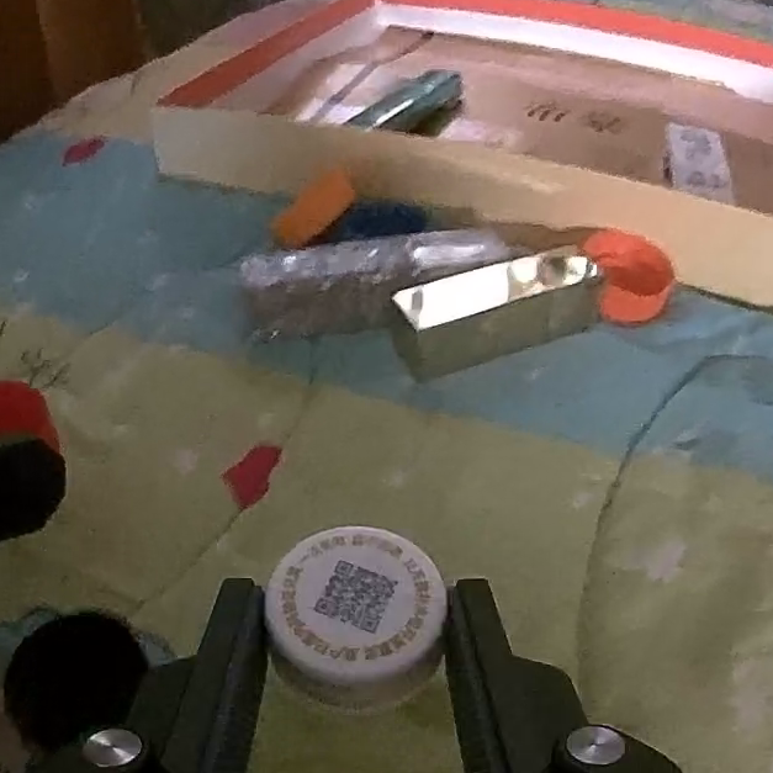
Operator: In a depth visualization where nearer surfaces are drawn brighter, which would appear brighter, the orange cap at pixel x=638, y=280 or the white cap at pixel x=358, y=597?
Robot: the white cap
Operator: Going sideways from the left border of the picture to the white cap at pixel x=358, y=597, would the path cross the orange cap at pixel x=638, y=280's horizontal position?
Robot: no
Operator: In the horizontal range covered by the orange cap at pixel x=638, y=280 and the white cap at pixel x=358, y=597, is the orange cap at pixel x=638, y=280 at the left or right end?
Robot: right
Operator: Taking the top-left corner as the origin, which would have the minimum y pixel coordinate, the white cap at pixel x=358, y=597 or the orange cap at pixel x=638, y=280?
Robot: the orange cap
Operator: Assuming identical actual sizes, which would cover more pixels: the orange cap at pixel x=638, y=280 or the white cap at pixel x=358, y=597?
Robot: the white cap
